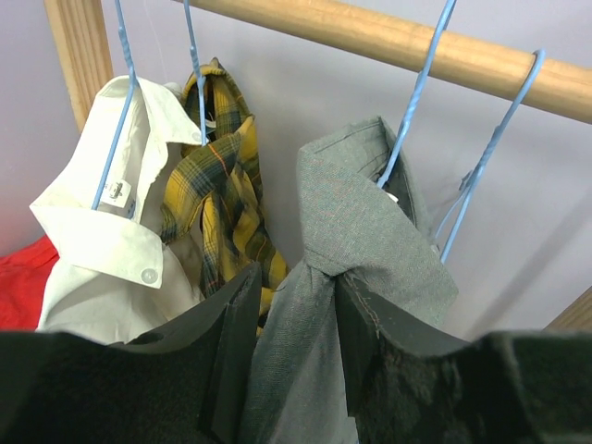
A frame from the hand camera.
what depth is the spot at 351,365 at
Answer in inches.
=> 4.1 in.
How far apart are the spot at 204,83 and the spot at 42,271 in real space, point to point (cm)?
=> 55.7 cm.
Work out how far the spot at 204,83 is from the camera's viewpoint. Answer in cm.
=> 38.0 cm.
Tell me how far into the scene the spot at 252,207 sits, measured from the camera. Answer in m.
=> 0.527 m.
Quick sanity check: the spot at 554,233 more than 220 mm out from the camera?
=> Yes.
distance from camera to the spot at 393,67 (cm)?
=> 43.5 cm.
